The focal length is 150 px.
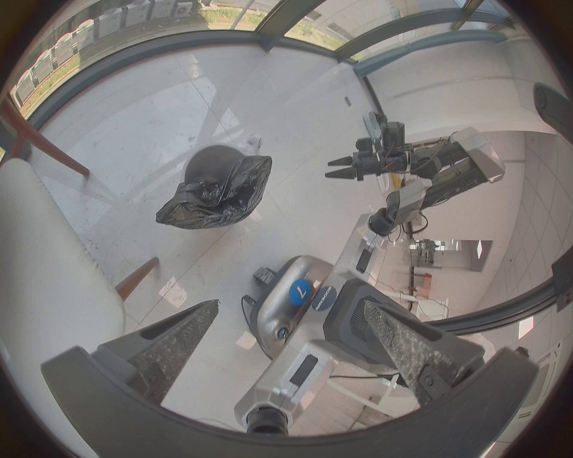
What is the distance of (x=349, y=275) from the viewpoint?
0.443 metres

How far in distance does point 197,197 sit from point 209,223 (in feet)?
0.243

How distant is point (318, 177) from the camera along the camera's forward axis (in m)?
1.030

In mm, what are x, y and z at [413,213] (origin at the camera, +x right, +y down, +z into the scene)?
(376, -54, 384)

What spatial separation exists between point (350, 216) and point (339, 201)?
22.3cm

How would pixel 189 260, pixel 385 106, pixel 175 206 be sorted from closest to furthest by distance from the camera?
pixel 175 206
pixel 189 260
pixel 385 106

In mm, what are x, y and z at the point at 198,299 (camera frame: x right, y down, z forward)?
(-362, 278, 553)

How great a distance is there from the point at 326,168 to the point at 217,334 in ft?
4.026

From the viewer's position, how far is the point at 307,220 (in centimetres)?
95.8

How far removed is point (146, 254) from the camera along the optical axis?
1.403ft

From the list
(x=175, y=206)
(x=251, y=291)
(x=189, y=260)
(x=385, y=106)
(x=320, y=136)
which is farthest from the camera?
(x=385, y=106)

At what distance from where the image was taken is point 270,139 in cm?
76.7

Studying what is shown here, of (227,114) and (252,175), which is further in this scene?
(227,114)

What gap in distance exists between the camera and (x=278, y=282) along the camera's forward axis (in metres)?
0.572

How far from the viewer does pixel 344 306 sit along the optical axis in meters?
0.336

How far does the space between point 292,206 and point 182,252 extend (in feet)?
1.957

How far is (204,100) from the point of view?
1.709 ft

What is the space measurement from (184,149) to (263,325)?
73.7cm

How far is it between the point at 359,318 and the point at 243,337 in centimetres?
61.6

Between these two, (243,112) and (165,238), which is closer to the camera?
(165,238)

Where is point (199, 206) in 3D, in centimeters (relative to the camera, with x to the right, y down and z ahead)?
(-21.5, -6.3, 35.1)

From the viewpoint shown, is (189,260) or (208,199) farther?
(189,260)

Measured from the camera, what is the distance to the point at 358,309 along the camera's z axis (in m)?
0.327
